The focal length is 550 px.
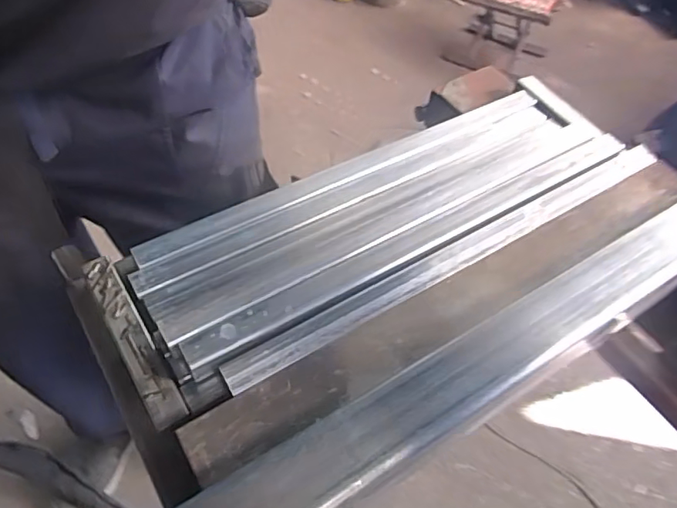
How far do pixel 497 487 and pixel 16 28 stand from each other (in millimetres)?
1153

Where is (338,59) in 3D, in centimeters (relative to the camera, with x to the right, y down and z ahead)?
(-0.1, -70.4, 200.7)

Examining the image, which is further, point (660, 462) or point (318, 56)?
point (318, 56)

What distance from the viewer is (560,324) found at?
0.319 meters

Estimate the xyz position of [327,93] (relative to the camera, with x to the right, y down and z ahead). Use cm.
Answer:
(-3.7, -53.8, 184.8)

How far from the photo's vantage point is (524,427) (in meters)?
1.260

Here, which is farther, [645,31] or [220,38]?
[645,31]

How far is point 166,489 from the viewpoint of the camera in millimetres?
305

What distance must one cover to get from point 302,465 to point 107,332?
0.164m

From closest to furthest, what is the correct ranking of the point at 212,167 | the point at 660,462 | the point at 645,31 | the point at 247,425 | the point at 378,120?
the point at 247,425, the point at 212,167, the point at 660,462, the point at 378,120, the point at 645,31

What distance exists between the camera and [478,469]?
1.160 meters

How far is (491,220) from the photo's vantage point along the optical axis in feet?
1.282

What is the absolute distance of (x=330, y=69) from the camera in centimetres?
195.7

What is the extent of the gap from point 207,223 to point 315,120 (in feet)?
4.769

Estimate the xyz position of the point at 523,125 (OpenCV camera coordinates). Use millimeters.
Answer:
(164, -114, 492)

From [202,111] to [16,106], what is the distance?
0.139 metres

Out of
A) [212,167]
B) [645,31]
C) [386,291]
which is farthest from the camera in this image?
[645,31]

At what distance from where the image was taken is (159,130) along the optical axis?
18.47 inches

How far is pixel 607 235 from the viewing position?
1.269 feet

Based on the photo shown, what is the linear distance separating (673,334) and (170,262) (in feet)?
1.080

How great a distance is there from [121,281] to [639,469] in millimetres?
1255

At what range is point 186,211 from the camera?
1.766 feet

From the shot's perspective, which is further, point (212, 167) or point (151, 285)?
point (212, 167)
